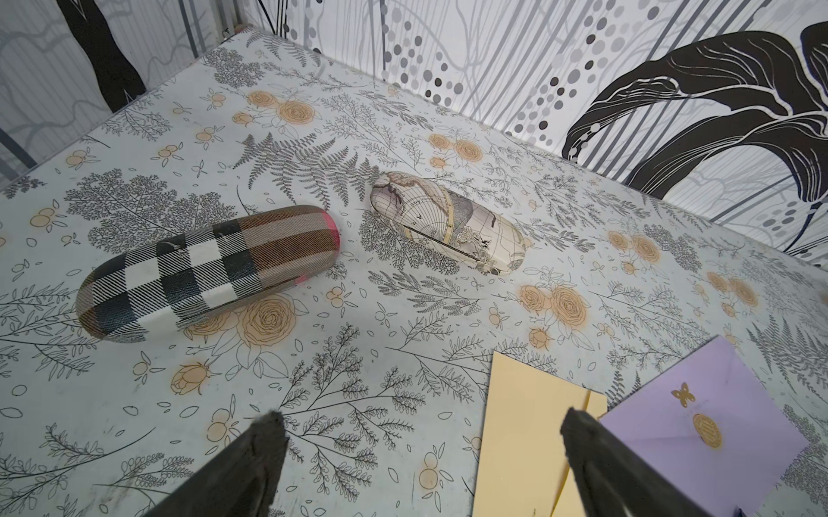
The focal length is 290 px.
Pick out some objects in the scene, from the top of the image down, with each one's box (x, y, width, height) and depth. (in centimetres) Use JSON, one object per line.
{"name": "beige patterned glasses case", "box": [370, 171, 157, 105], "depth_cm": 26.3}
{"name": "plaid glasses case", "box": [76, 206, 263, 137], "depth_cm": 18.2}
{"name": "purple envelope", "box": [600, 336, 208, 181], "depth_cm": 27.2}
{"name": "yellow envelope", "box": [473, 353, 133, 164], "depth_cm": 21.4}

